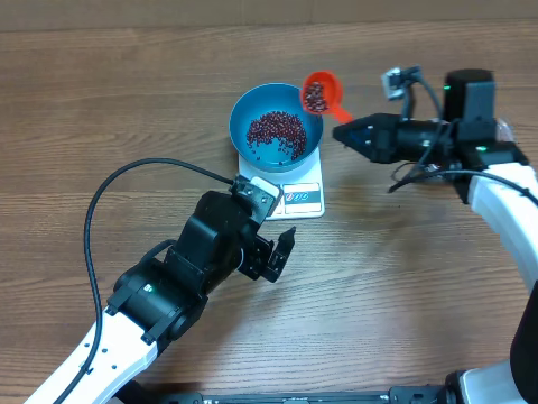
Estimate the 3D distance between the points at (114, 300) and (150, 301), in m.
0.04
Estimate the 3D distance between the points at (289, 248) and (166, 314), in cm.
20.7
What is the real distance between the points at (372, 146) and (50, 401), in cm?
51.3
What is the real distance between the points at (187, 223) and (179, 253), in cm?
3.9
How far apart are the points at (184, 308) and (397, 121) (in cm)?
38.3
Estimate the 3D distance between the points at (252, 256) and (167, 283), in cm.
15.2
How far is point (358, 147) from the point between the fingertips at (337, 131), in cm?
4.5
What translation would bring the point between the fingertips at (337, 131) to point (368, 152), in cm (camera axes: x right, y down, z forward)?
3.9, 3.4, -3.8
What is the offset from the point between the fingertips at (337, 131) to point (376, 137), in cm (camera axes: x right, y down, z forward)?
4.9, 1.4, -4.1
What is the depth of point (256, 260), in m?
0.66
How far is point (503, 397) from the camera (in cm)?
57.2
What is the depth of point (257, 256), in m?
0.66
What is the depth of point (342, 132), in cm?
77.1
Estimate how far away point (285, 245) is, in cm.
66.5
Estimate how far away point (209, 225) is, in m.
0.52
